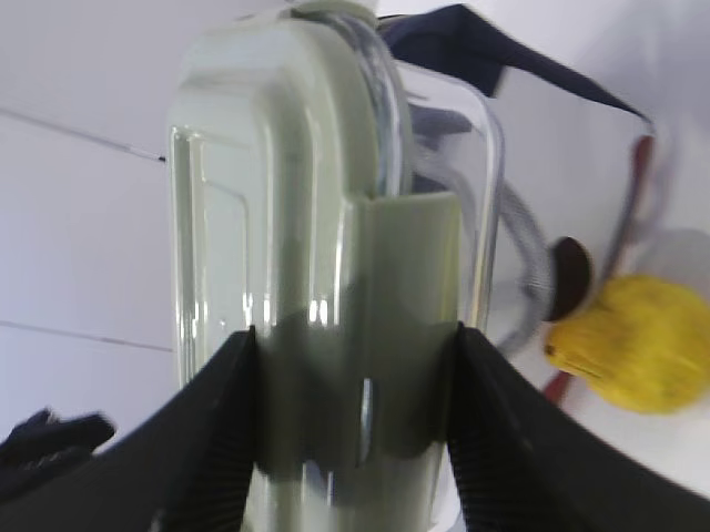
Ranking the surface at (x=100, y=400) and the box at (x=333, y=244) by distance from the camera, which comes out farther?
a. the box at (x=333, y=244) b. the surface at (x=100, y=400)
b.
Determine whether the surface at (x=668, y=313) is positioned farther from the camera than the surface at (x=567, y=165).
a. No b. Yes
a.
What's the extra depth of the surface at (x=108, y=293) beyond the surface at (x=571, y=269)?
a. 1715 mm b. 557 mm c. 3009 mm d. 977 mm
b.
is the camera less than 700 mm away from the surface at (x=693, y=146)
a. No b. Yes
b.
